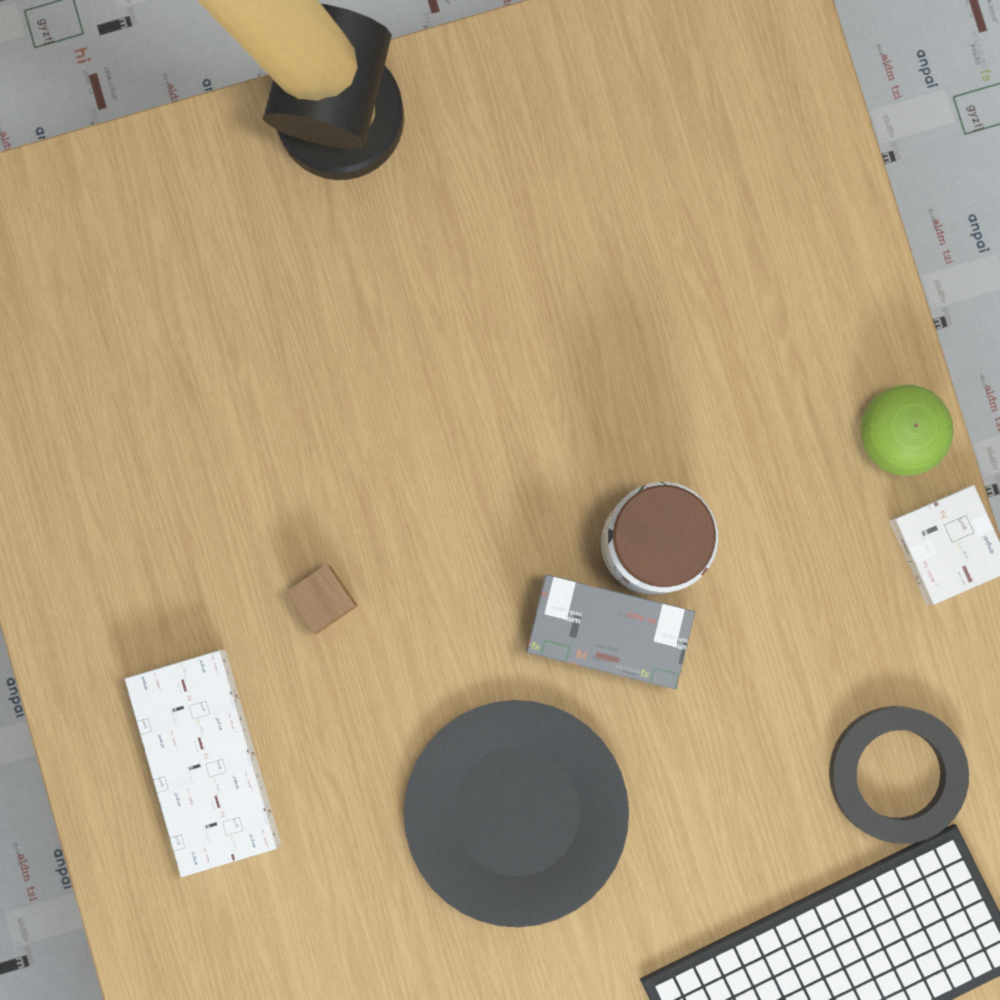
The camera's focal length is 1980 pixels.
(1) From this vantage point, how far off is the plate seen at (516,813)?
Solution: approx. 1.70m
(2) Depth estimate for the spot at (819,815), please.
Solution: approx. 1.71m
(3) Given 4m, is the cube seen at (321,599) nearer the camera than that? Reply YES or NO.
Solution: YES
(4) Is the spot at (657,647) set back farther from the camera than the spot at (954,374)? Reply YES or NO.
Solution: NO
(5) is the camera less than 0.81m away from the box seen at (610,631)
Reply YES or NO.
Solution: NO
